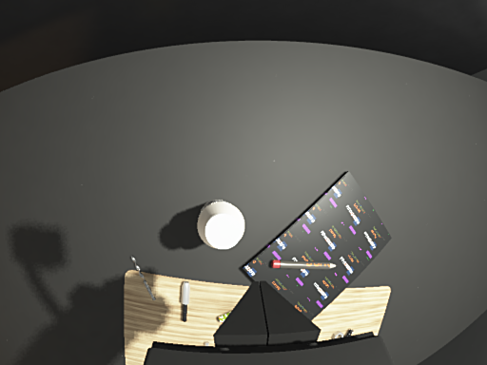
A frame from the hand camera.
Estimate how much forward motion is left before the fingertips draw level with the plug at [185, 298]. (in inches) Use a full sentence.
To be level with the plug at [185, 298], the gripper must still advance 4.6 inches.
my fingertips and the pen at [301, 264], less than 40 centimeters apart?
yes
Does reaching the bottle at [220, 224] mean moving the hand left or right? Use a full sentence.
With respect to the fingers, the bottle at [220, 224] is located on the left.
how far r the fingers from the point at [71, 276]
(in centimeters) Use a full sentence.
The Euclidean distance from the gripper fingertips to the point at [71, 276] is 30.2 centimeters.
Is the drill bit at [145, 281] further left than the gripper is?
yes
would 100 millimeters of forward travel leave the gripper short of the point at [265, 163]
yes
